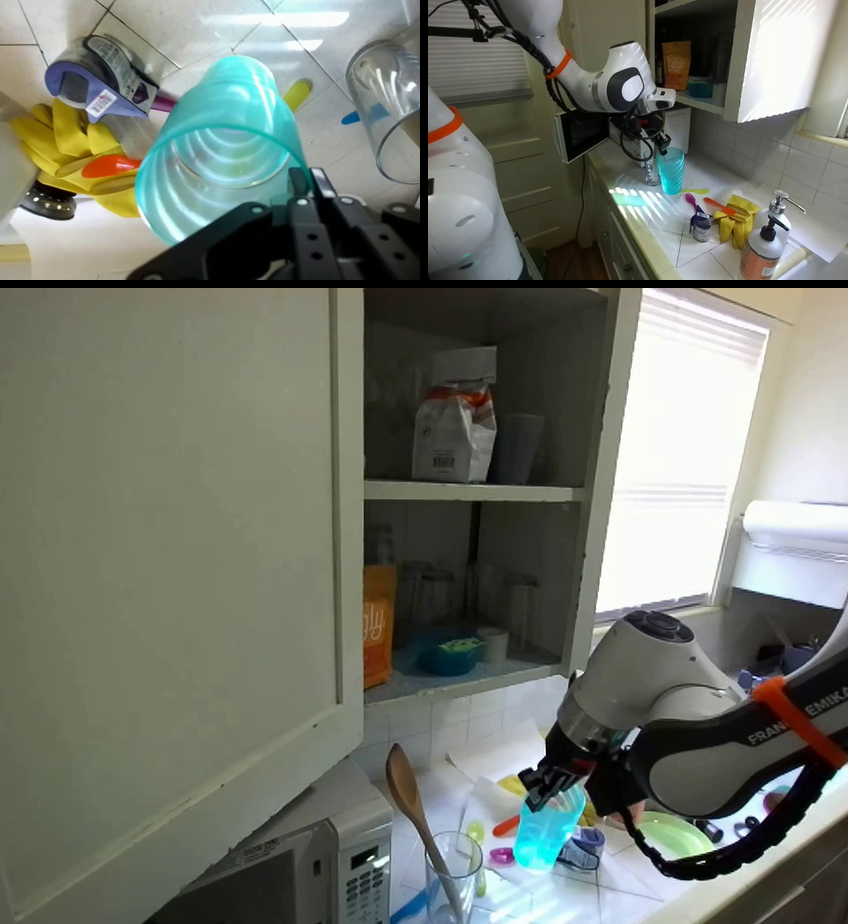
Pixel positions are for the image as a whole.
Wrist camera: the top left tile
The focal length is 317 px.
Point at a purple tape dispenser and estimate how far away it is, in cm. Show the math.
Pixel: (97, 82)
Endpoints: (85, 109), (127, 51)
Size in the image = sqrt((127 - 85)**2 + (109 - 51)**2) = 72 px
Actual size ~ 7.0 cm
Depth = focal length * actual size / size in the image = 317 * 7.0 / 72 = 30.8 cm
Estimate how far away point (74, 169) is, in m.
0.35
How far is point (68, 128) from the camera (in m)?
0.33
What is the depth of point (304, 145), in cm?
42.0
